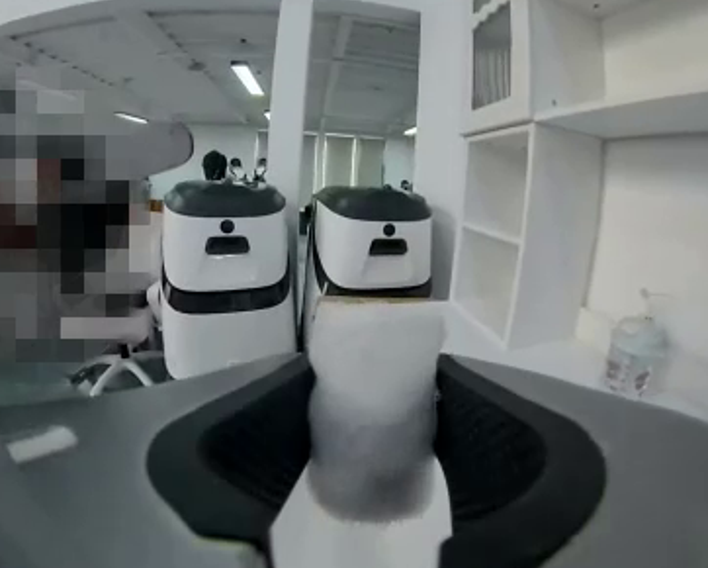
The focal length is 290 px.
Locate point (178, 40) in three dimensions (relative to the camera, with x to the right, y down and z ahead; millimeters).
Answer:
(-1841, -2309, 2102)

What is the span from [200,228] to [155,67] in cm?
349.2

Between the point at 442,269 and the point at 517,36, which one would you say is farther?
the point at 442,269

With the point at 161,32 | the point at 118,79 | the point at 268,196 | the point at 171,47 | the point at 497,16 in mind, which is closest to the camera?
the point at 497,16

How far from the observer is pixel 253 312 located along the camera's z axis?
1178 millimetres

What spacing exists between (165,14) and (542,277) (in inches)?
125.80

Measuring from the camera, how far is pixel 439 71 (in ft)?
4.16

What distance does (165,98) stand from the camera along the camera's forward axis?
387.5 centimetres

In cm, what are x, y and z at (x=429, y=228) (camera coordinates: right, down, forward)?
(32.1, -23.1, 121.7)

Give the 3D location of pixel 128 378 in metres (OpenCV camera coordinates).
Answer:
(-1.204, 0.560, 1.427)

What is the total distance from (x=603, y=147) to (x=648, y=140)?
0.11 m

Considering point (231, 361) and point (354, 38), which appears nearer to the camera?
point (231, 361)

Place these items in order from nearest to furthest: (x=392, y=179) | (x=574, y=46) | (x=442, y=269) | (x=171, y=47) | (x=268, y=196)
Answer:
(x=574, y=46)
(x=268, y=196)
(x=442, y=269)
(x=171, y=47)
(x=392, y=179)

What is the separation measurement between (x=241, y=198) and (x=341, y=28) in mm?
1853

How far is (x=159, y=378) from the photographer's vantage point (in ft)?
4.70

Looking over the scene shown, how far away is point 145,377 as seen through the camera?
1.39m

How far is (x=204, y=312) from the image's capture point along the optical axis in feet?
3.64

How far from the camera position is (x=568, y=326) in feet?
2.08

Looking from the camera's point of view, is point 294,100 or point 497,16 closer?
point 497,16

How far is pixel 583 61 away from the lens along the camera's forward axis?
16.42 inches

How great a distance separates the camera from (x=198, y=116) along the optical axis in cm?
488.0

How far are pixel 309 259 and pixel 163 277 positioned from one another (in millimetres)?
632

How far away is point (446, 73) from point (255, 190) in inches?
42.99
